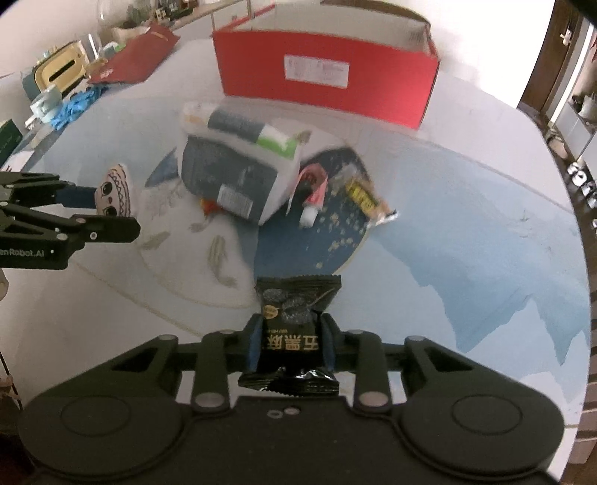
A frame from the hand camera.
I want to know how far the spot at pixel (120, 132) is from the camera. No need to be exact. about 34 cm
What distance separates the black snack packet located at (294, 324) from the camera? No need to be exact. about 13 cm
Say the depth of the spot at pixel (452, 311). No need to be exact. about 20 cm
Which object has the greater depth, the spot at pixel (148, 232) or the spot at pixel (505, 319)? the spot at pixel (148, 232)
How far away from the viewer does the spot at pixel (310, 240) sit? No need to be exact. about 23 cm
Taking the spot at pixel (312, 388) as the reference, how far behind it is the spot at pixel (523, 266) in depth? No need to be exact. about 9 cm
